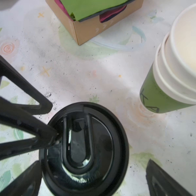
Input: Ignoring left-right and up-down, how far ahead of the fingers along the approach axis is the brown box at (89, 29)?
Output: about 0.241 m
